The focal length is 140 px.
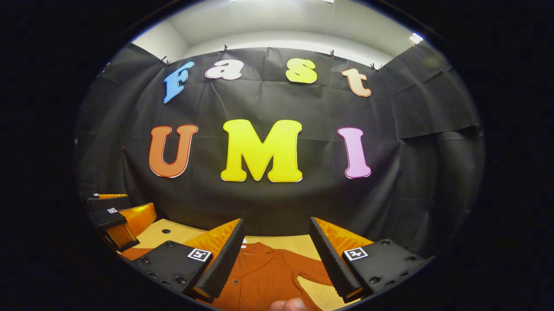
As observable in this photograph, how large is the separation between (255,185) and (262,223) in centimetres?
23.1

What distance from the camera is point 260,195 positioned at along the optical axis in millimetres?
574

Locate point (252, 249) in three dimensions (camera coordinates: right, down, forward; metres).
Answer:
(-0.107, 0.428, 0.458)

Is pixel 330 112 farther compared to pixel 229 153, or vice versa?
pixel 330 112

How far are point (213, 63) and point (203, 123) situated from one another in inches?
19.36

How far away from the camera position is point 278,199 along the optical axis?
58.2 centimetres

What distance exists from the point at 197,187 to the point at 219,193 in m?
0.119

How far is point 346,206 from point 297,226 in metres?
0.286

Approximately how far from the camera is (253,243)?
52.3 cm

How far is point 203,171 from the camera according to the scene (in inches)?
22.13

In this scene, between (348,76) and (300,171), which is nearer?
(300,171)

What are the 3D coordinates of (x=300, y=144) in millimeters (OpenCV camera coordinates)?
(102, -77, 611)

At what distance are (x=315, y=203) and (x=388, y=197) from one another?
527 mm

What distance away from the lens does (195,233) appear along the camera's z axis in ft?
1.694

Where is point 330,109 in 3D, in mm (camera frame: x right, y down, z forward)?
(290, -311, 673)

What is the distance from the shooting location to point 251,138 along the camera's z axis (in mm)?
590

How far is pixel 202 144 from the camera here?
0.576m

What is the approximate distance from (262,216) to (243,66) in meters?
0.957

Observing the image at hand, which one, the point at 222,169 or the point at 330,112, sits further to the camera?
the point at 330,112

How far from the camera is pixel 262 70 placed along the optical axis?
0.662 meters

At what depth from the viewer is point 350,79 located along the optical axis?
27.73 inches
